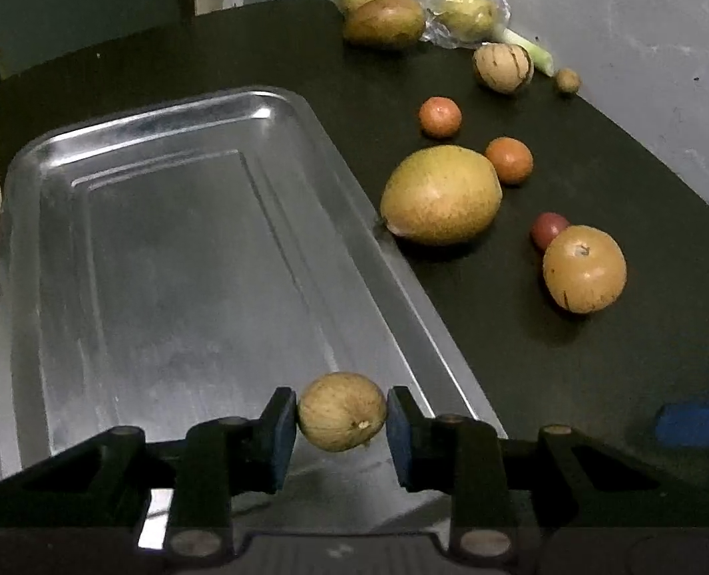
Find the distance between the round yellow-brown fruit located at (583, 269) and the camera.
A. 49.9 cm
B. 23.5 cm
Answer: B.
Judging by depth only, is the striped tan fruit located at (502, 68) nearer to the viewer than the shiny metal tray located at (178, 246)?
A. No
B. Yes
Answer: A.
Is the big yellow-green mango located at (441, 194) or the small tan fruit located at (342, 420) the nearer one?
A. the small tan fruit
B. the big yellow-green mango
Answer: A.
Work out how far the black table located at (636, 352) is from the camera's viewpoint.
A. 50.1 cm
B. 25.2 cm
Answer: B.
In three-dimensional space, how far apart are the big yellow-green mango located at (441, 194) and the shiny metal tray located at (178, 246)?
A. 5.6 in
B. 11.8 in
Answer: A.
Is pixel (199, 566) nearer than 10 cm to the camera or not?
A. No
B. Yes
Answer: B.
